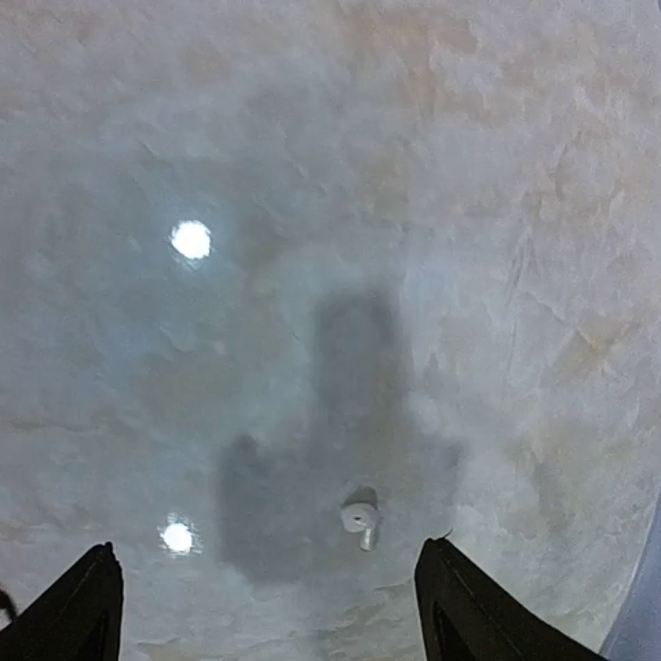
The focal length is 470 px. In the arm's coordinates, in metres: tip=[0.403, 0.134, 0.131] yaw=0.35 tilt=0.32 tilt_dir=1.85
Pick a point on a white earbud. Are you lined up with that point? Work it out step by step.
White earbud: pixel (361, 518)
Going straight down, the gripper lands at: (261, 406)
Gap right in the image ≈ 0.050 m
Gap up in the image ≈ -0.062 m
Image right, in the arm's axes = (cos(yaw), sin(yaw)) = (cos(0.35), sin(0.35)) = (0.939, 0.343)
Image up, in the arm's axes = (-sin(yaw), cos(yaw)) = (-0.343, 0.939)
Move = gap right * image right + gap up * image up = 0.050 * (0.939, 0.343) + (-0.062) * (-0.343, 0.939) = (0.068, -0.041) m
Goal = tip + move = (0.403, 0.134) + (0.068, -0.041) = (0.471, 0.093) m
Distance to move = sqrt(0.068^2 + (-0.041)^2) = 0.079 m
Lined up (within 0.02 m)? 0.079 >= 0.02, so no
